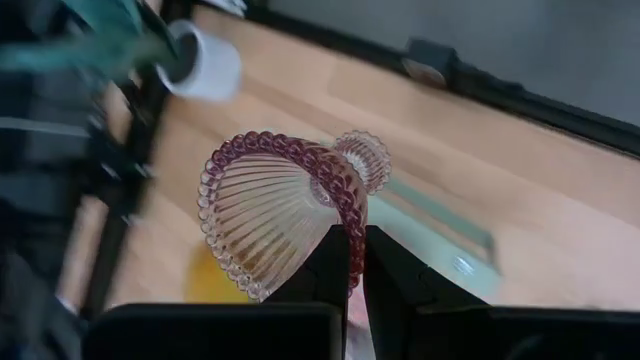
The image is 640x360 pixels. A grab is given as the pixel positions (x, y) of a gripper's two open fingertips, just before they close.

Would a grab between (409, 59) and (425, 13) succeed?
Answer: No

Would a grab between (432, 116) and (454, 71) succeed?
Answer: No

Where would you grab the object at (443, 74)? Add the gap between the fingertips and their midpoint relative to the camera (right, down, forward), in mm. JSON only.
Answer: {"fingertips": [[441, 92], [462, 47]], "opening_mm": 49, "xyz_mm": [135, -118, 337]}

